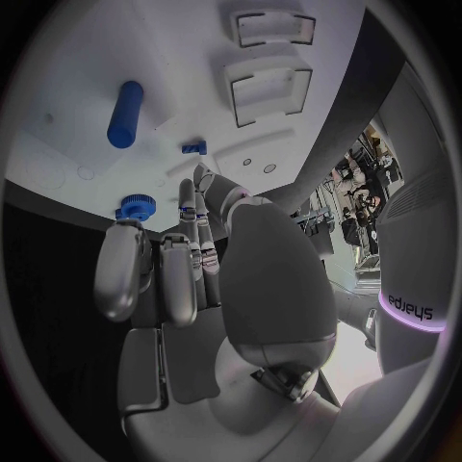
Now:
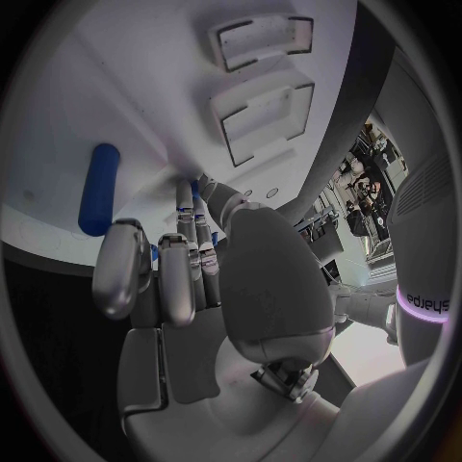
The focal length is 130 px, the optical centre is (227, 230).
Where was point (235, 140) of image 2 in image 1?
[241, 106]
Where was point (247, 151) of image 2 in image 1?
[250, 117]
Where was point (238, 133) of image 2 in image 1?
[244, 101]
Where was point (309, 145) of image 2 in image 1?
[308, 130]
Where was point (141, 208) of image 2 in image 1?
[148, 155]
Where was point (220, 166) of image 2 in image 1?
[225, 126]
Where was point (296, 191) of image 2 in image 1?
[293, 175]
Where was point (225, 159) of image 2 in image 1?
[230, 120]
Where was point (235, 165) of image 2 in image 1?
[238, 125]
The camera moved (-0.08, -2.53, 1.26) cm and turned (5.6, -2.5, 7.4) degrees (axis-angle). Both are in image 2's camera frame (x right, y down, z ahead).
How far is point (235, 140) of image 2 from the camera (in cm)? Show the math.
Match in image 1: (241, 106)
Lens distortion: too large to triangulate
Depth by eye ≈ 9.7 cm
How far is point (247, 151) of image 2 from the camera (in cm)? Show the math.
Match in image 1: (250, 117)
Lens distortion: too large to triangulate
Depth by eye ≈ 9.5 cm
